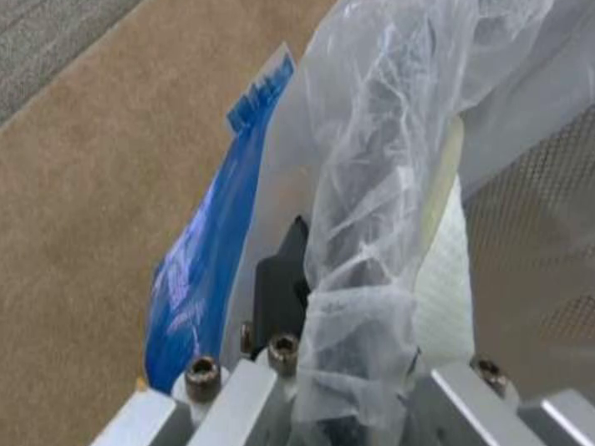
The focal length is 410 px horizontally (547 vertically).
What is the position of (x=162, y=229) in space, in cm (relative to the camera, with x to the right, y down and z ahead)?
(-17.7, 0.6, 53.0)

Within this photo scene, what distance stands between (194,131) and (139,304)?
233 mm

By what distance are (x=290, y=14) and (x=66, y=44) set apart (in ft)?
1.401

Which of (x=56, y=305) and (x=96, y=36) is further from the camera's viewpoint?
(x=96, y=36)

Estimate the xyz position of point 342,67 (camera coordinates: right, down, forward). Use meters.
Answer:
(0.013, -0.034, 0.120)

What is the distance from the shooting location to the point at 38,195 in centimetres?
48.8

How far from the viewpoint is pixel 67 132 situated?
54.1 cm

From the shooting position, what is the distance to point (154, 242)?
0.518 meters

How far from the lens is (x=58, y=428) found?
0.390 m

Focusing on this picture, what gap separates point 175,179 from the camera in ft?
1.878

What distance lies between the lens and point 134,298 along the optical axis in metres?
0.476

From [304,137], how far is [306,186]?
0.042ft

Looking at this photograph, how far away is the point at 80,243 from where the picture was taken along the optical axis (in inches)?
18.96

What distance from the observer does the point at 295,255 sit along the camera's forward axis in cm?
13.1

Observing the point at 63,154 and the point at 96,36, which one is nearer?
the point at 63,154

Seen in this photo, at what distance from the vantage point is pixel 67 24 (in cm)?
62.7

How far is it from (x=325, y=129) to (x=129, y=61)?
23.84 inches

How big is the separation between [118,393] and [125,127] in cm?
29.3

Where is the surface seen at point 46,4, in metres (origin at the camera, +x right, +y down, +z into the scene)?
(-0.393, -0.257, 0.629)

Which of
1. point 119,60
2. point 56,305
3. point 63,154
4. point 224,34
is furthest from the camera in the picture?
point 224,34

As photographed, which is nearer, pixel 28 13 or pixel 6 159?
pixel 6 159

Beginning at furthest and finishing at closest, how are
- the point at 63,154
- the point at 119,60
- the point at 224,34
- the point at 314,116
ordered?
the point at 224,34 → the point at 119,60 → the point at 63,154 → the point at 314,116

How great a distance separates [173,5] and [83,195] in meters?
0.351
